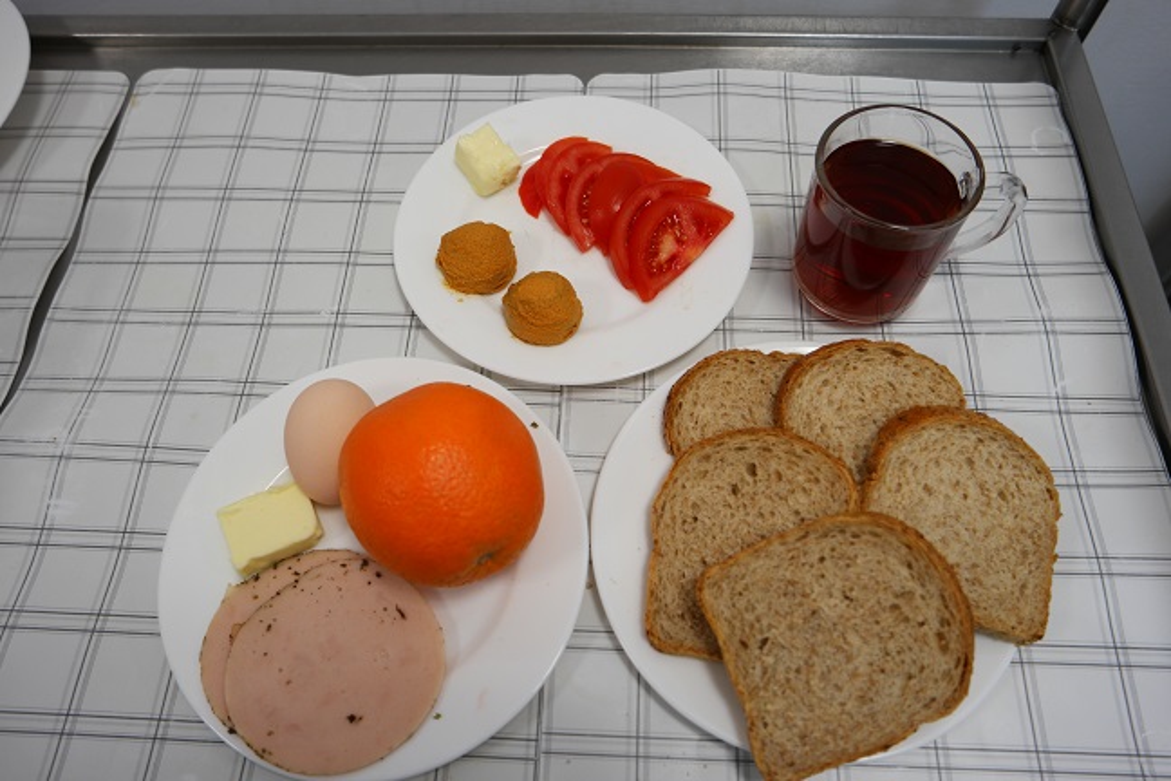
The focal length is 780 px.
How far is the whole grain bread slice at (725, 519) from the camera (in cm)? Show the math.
Edges: (823, 449), (649, 643)
Real size ≈ 11.5 cm
Size in the image = √((823 - 649)² + (643 - 449)²) = 261 px
Distance = focal length × real size / size in the image = 780 × 11.5 / 261 = 34.4 cm
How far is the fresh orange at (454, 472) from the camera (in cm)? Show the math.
Edges: (338, 484), (543, 484)
Real size ≈ 8.7 cm
Size in the image = 543 - 338 = 205 px
Distance = focal length × real size / size in the image = 780 × 8.7 / 205 = 33.1 cm
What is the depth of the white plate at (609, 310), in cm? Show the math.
Edges: (392, 239), (753, 239)
Real size ≈ 20.1 cm
Size in the image = 753 - 392 = 361 px
Distance = focal length × real size / size in the image = 780 × 20.1 / 361 = 43.4 cm
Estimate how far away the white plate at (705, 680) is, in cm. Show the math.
Edges: (611, 443), (959, 723)
Real size ≈ 20.5 cm
Size in the image = √((959 - 611)² + (723 - 443)²) = 447 px
Distance = focal length × real size / size in the image = 780 × 20.5 / 447 = 35.8 cm
